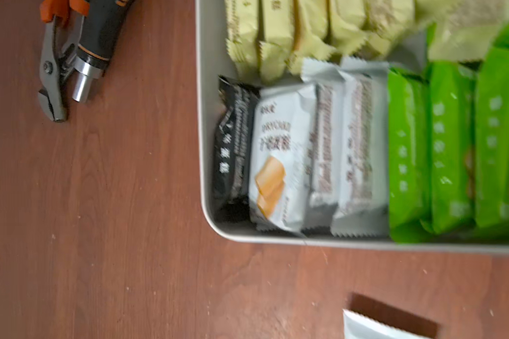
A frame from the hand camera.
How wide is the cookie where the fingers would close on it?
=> Roughly 1.9 cm.
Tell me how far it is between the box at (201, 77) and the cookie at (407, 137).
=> Roughly 11.9 cm.
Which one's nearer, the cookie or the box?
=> The cookie.
